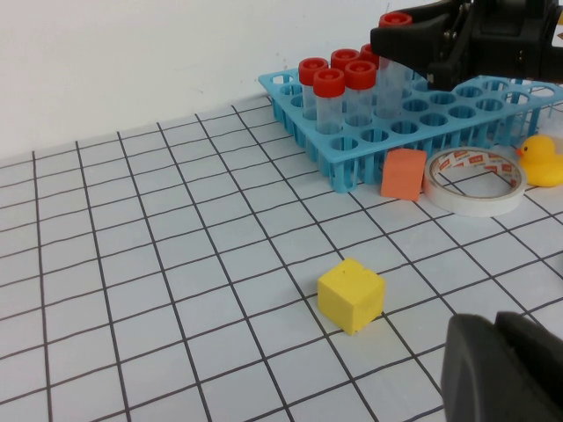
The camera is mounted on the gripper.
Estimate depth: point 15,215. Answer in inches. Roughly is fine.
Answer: 21
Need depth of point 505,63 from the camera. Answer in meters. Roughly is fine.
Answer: 0.41
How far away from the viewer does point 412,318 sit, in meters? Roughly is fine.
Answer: 0.40
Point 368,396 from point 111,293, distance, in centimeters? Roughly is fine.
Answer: 22
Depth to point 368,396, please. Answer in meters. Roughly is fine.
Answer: 0.35
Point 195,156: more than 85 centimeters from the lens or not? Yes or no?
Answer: no
